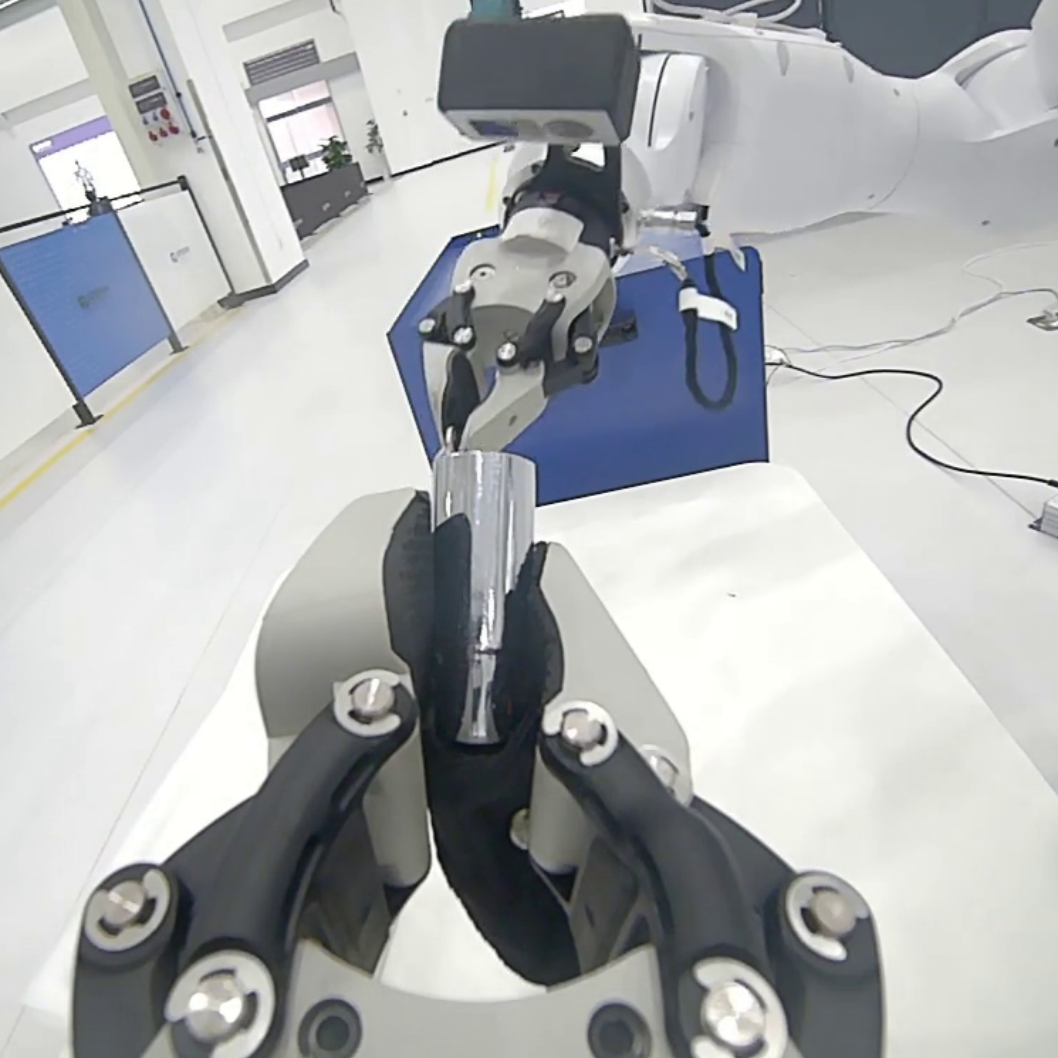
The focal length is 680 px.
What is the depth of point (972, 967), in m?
0.31
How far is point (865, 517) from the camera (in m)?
1.58
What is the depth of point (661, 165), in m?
0.35
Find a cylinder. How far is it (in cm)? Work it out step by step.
Position in the image: (490, 490)
Opposite edges: (475, 743), (485, 452)
Apparent size = sqrt((485 - 475)^2 + (743 - 452)^2) = 291 px
Actual size ≈ 5.2 cm
Distance from the camera = focal length * actual size / apparent size = 680 * 5.2 / 291 = 12.2 cm
